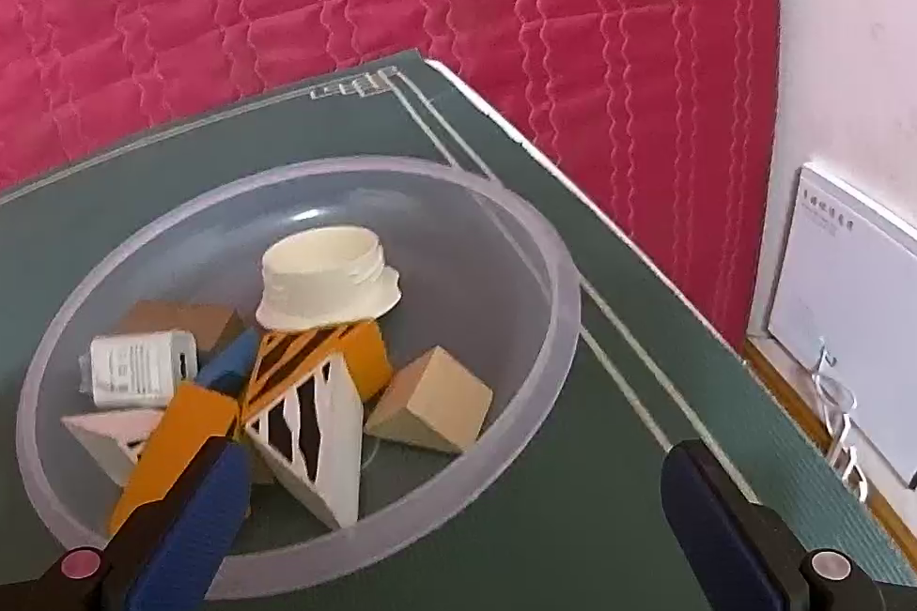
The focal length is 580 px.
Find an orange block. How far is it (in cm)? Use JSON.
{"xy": [287, 358], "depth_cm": 18.4}
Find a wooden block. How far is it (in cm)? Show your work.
Location: (432, 404)
Edges: (412, 444), (461, 365)
Apparent span = √((461 - 412)² + (444 - 365)²) = 93 px
Physical span ≈ 3.2 cm
Distance from the camera = focal length × physical span / apparent span = 580 × 3.2 / 93 = 20.0 cm
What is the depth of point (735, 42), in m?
0.625
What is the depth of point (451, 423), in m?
0.184
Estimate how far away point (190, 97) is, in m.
0.508
